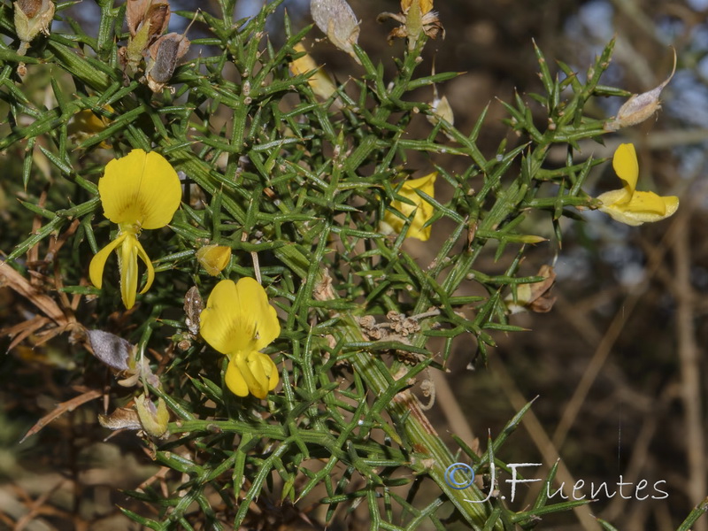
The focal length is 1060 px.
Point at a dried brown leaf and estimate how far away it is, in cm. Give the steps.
Pixel: (62, 411)
Edge pixels: (19, 441), (98, 390)
Span in pixels = sqrt((98 - 19)^2 + (441 - 390)^2) = 94 px
True span ≈ 1.2 cm
Distance = focal length * true span / span in pixels = 1060 * 1.2 / 94 = 13.5 cm
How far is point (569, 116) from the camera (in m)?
0.130
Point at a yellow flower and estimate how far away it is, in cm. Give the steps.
Pixel: (134, 211)
Edge pixels: (126, 307), (150, 151)
Span in pixels = sqrt((150 - 126)^2 + (307 - 151)^2) = 158 px
True span ≈ 1.7 cm
Distance = focal length * true span / span in pixels = 1060 * 1.7 / 158 = 11.4 cm
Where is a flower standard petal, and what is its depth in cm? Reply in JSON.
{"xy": [239, 317], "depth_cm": 11.1}
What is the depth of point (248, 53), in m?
0.122
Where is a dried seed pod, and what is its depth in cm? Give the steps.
Pixel: (639, 106)
Edge pixels: (605, 130), (675, 71)
Span in pixels = sqrt((675 - 605)^2 + (130 - 71)^2) = 92 px
True span ≈ 1.1 cm
Distance = focal length * true span / span in pixels = 1060 * 1.1 / 92 = 12.7 cm
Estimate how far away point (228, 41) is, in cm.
12.3
